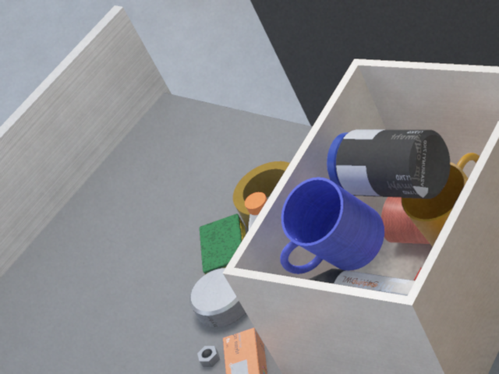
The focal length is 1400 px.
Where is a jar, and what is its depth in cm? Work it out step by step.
Pixel: (390, 163)
Endpoints: (327, 164), (450, 164)
Apparent span = 450 - 327 = 123 px
Physical span: about 15.4 cm
Distance = focal length * physical span / apparent span = 1400 * 15.4 / 123 = 175.3 cm
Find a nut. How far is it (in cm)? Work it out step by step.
Pixel: (207, 353)
Endpoints: (201, 363), (215, 349)
Apparent span = sqrt((215 - 201)^2 + (363 - 349)^2) = 20 px
Physical span: about 2.7 cm
Distance = focal length * physical span / apparent span = 1400 * 2.7 / 20 = 189.0 cm
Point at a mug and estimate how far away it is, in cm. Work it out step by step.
Pixel: (320, 216)
Endpoints: (282, 225), (383, 225)
Apparent span = 383 - 282 = 101 px
Physical span: about 12.7 cm
Distance = focal length * physical span / apparent span = 1400 * 12.7 / 101 = 176.0 cm
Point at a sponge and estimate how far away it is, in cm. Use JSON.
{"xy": [221, 241], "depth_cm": 201.8}
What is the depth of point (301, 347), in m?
1.73
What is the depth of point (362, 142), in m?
1.73
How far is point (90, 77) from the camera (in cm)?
225.4
